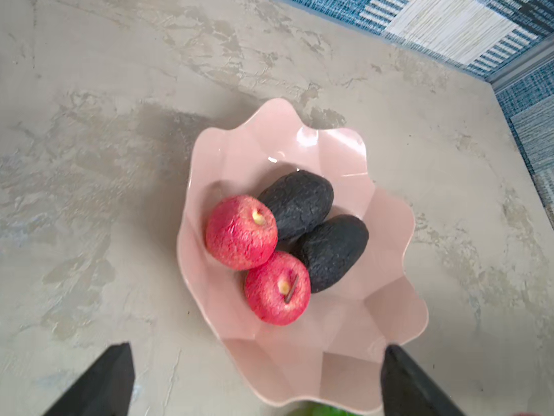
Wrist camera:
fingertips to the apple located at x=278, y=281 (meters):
0.180
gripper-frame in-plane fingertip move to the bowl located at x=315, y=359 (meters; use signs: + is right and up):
[0.053, -0.173]
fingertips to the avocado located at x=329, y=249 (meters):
0.226
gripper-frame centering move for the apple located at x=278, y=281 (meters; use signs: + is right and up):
[0.021, -0.107]
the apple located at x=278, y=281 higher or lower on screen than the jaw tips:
higher
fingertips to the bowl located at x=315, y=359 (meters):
0.221
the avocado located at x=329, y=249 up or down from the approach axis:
down
